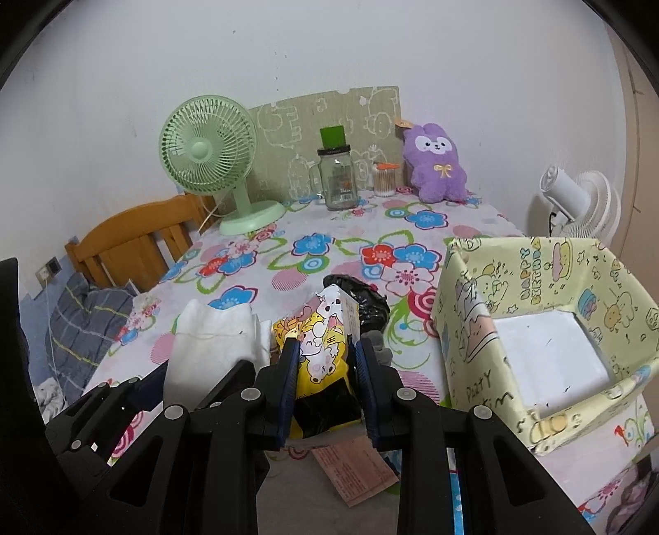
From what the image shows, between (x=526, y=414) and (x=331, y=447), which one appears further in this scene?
(x=331, y=447)

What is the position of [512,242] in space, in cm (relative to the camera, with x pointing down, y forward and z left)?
(-3.4, 17.0, -15.5)

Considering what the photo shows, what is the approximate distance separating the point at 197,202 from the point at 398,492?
772mm

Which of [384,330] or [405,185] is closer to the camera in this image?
[384,330]

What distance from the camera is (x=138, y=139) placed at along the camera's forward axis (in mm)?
549

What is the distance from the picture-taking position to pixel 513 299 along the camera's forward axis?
0.193 meters

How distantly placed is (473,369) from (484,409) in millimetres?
62

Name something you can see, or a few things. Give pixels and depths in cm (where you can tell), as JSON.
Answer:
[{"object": "open box", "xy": [466, 313], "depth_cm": 13.6}, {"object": "yellow cartoon-printed packet", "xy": [325, 342], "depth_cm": 11.1}, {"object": "white fan", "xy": [577, 198]}, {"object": "crumpled black bag", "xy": [363, 301]}, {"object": "purple plush toy", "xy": [437, 165], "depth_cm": 48.2}]

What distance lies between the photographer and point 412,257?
1.154 feet

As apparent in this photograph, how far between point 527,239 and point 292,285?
0.940 ft

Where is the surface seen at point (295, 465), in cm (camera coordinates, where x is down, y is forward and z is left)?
(13.9, 15.5, 2.4)

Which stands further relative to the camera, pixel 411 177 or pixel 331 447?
pixel 411 177

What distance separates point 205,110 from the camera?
0.354 m

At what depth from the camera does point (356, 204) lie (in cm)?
54.8

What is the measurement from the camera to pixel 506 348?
0.189 metres

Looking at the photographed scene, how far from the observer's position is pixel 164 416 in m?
0.061

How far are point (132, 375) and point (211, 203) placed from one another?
1.853 feet

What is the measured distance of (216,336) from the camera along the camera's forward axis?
15.7cm
